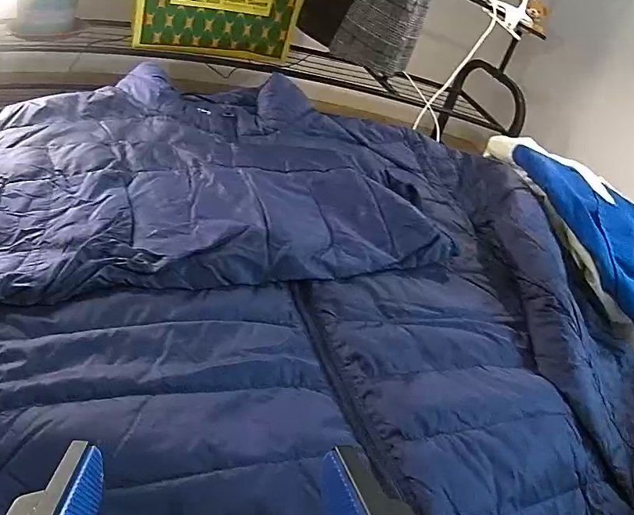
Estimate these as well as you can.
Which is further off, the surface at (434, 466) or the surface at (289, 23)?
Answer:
The surface at (289, 23).
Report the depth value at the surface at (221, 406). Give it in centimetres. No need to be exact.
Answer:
24 cm.
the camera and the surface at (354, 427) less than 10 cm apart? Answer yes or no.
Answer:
No.
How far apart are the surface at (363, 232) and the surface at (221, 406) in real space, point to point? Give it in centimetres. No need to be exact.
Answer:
21 cm.
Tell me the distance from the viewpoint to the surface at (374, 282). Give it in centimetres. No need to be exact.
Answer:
38 cm.
